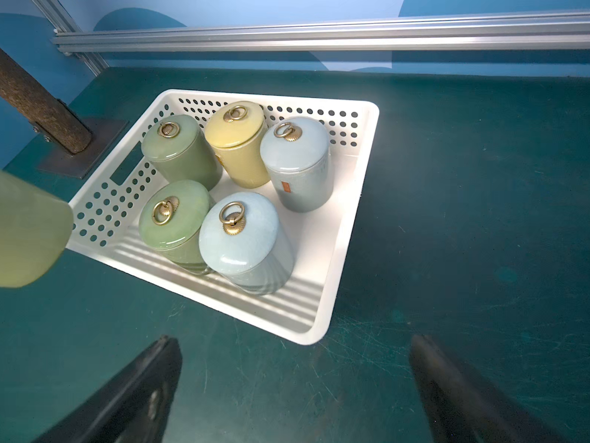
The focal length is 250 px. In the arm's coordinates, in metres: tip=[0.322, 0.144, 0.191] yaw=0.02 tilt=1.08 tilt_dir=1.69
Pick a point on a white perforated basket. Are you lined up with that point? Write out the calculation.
White perforated basket: pixel (294, 312)
Where the gripper would land if lowered vertically: (324, 385)
Gap right in the picture ≈ -0.030 m
Gap up in the picture ≈ 0.064 m
Picture right, in the arm's axes = (cos(yaw), sin(yaw)) = (cos(0.02), sin(0.02)) = (1.000, 0.020)
Picture up, in the arm's axes = (-sin(yaw), cos(yaw)) = (-0.020, 1.000)
Move = gap right · picture right + gap up · picture up = -0.030 · (1.000, 0.020) + 0.064 · (-0.020, 1.000) = (-0.031, 0.063) m
New position = tip + move = (0.322, 0.144) + (-0.031, 0.063) = (0.291, 0.207) m
Length of the move = √((-0.031)² + 0.063²) = 0.070 m
Lined up (within 0.02 m)? 0.070 ≥ 0.02, so no
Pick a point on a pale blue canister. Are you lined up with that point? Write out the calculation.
Pale blue canister: pixel (244, 244)
Where the gripper would land if lowered vertically: (324, 385)
Gap right in the picture ≈ -0.059 m
Gap up in the picture ≈ 0.096 m
Picture right, in the arm's axes = (cos(yaw), sin(yaw)) = (cos(0.02), sin(0.02)) = (1.000, 0.020)
Picture up, in the arm's axes = (-sin(yaw), cos(yaw)) = (-0.020, 1.000)
Move = gap right · picture right + gap up · picture up = -0.059 · (1.000, 0.020) + 0.096 · (-0.020, 1.000) = (-0.061, 0.095) m
New position = tip + move = (0.322, 0.144) + (-0.061, 0.095) = (0.261, 0.239) m
Length of the move = √((-0.061)² + 0.095²) = 0.113 m
Lined up (within 0.02 m)? 0.113 ≥ 0.02, so no
